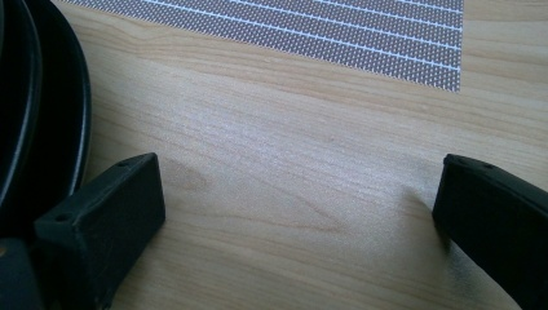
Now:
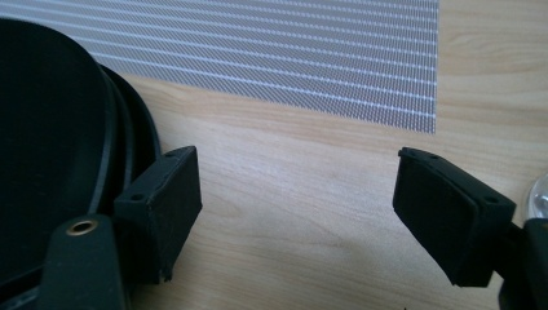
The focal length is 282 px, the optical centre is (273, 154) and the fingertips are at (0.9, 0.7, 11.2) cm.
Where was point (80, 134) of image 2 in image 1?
out of view
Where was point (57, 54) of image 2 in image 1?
out of view
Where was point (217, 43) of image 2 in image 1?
out of view
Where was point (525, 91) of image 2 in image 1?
out of view
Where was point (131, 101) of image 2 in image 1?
[58, 36]
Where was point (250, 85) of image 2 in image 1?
[227, 23]
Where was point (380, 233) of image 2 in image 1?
[388, 214]
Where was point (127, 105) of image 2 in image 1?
[41, 43]
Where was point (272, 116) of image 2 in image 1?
[253, 62]
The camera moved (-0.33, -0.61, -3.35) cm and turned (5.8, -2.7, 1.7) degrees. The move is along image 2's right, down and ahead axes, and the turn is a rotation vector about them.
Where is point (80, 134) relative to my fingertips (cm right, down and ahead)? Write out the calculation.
Match in image 1: out of view, so can't triangulate
Depth by eye ≈ 12.5 cm
Right of the camera = (x - centre x) · depth / focal length = (80 - 273) · 12.5 / 282 = -8.6 cm
Down from the camera = (y - centre y) · depth / focal length = (134 - 154) · 12.5 / 282 = -0.9 cm
Offset = (right, down, depth) - fingertips = (-8.6, -0.9, 12.5) - (0.9, 0.7, 11.2) = (-9.5, -1.6, 1.3) cm
Between the fingers? no
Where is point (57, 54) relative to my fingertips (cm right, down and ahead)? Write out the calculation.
Match in image 1: out of view, so can't triangulate
Depth by eye ≈ 14.0 cm
Right of the camera = (x - centre x) · depth / focal length = (57 - 273) · 14.0 / 282 = -10.7 cm
Down from the camera = (y - centre y) · depth / focal length = (54 - 154) · 14.0 / 282 = -5.0 cm
Offset = (right, down, depth) - fingertips = (-10.7, -5.0, 14.0) - (0.9, 0.7, 11.2) = (-11.6, -5.7, 2.8) cm
Between the fingers? no
